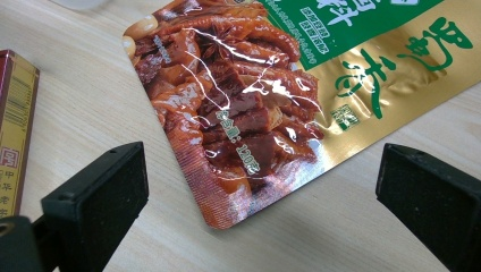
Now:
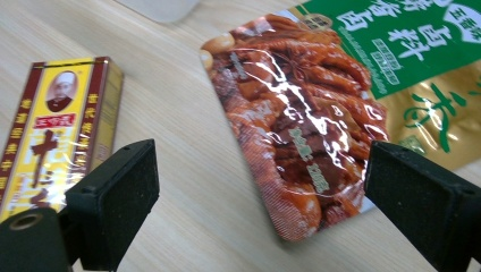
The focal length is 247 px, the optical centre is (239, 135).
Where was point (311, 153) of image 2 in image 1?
[239, 134]
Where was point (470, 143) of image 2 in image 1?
[401, 106]
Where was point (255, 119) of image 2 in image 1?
[181, 104]
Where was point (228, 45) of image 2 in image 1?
[151, 29]
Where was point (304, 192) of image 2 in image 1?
[234, 176]
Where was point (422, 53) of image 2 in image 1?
[351, 19]
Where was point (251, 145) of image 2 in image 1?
[177, 132]
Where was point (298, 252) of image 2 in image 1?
[232, 239]
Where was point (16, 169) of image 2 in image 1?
out of view
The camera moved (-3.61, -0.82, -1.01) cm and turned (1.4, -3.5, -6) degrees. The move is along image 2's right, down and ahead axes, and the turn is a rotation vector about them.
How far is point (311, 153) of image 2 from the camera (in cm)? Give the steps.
Same point in image 1: (239, 134)
Lens distortion: small
With the camera's turn undone = (239, 134) rotated by (-1.4, 3.5, 6) degrees = (254, 141)
Disparity in x = 254 − 311 = -57 px
Pixels from centre = 254 − 239 = 15 px
Depth = (focal length × move right − pixels from centre × move ahead) ÷ disparity = (247 × (-3.61) − 15 × (-1.01)) ÷ (-57) = (-891.67 − (-15.15)) ÷ (-57) = -876.52 ÷ (-57) = 15.4 cm
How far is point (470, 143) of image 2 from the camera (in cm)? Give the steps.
Same point in image 1: (401, 106)
Lens distortion: small
With the camera's turn undone = (401, 106) rotated by (-1.4, 3.5, 6) degrees = (425, 130)
Disparity in x = 425 − 470 = -45 px
Pixels from centre = 425 − 239 = 186 px
Depth = (focal length × move right − pixels from centre × move ahead) ÷ disparity = (247 × (-3.61) − 186 × (-1.01)) ÷ (-45) = (-891.67 − (-187.86)) ÷ (-45) = -703.81 ÷ (-45) = 15.6 cm
